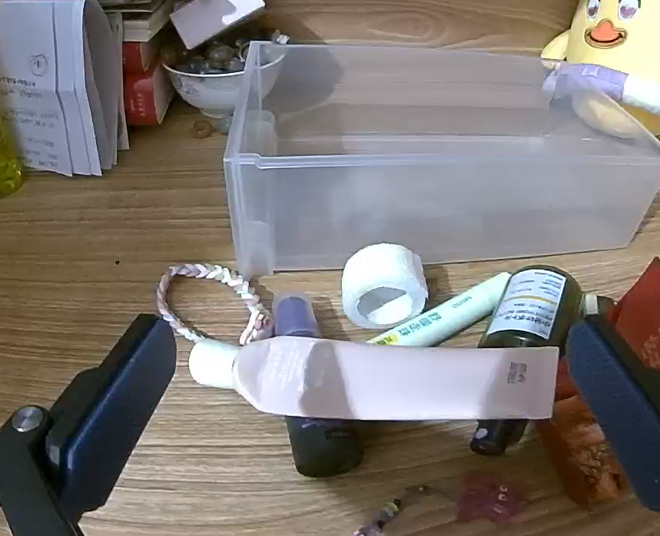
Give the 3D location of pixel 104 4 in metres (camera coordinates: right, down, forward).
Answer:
(-0.156, -0.166, 0.253)

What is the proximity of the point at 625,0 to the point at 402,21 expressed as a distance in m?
0.218

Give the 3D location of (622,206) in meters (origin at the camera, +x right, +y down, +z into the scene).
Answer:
(0.177, -0.032, 0.245)

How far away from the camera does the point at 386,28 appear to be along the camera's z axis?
415 mm

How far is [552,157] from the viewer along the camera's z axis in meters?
0.214

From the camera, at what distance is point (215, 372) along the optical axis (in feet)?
0.632

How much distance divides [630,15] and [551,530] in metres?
0.392

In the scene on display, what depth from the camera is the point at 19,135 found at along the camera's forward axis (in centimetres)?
29.4

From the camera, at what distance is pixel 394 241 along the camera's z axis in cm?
25.0

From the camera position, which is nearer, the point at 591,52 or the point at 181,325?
the point at 181,325

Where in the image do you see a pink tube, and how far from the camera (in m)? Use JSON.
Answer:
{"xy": [373, 378], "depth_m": 0.159}

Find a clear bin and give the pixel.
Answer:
(449,157)

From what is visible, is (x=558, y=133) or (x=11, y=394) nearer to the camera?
(x=11, y=394)

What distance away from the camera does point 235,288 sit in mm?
242

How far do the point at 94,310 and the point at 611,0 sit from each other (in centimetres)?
46.4

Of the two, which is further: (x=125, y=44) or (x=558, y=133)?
(x=558, y=133)

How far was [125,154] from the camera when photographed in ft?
1.122

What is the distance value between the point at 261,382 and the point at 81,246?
0.165 metres

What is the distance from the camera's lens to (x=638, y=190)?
0.778 ft
